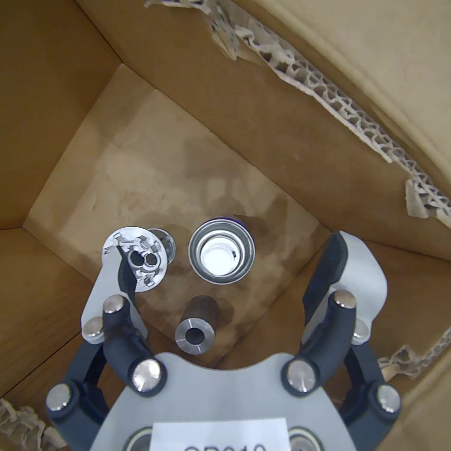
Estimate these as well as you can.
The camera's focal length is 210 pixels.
The breadth of the hollow metal cylinder near 195,331 is about 3 cm.
Seen from the camera, the hollow metal cylinder near 195,331 lies at a depth of 20 cm.
